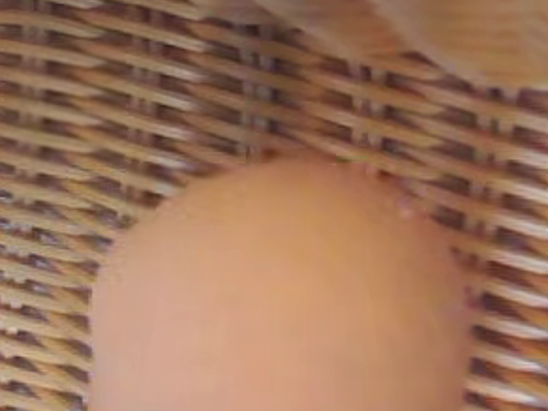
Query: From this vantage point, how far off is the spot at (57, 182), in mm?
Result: About 181 mm from the camera.
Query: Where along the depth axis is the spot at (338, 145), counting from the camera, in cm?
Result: Roughly 15.8 cm from the viewpoint.
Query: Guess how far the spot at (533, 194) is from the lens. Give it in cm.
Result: I'd say 14.7 cm.
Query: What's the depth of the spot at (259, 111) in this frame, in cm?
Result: 16.2 cm or so.
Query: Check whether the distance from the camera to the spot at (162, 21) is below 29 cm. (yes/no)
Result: yes
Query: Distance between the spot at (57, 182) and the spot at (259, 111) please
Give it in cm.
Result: approx 4.4 cm
